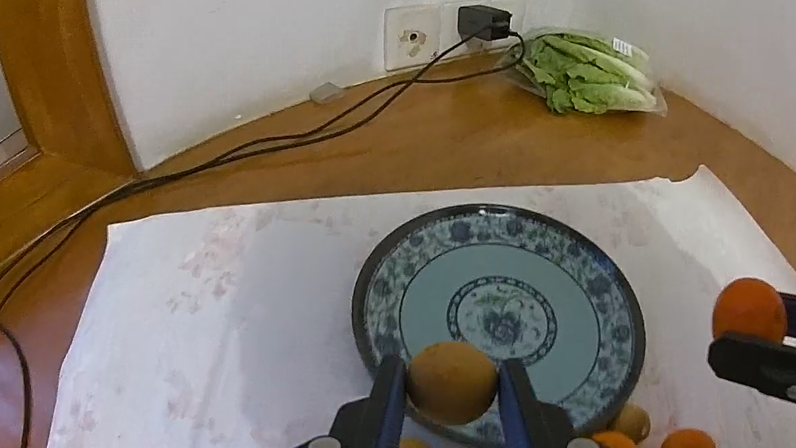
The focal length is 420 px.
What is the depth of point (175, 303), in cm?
23.6
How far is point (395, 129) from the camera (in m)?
0.415
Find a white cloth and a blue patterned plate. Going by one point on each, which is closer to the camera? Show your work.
White cloth: at (208, 342), depth ≈ 22.0 cm
Blue patterned plate: at (500, 240), depth ≈ 29.1 cm
Depths: 22.0 < 29.1
Closer: white cloth
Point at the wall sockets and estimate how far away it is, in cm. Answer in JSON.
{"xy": [452, 33], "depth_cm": 52.9}
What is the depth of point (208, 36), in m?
0.322
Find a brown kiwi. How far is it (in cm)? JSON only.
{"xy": [452, 384], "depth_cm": 11.0}
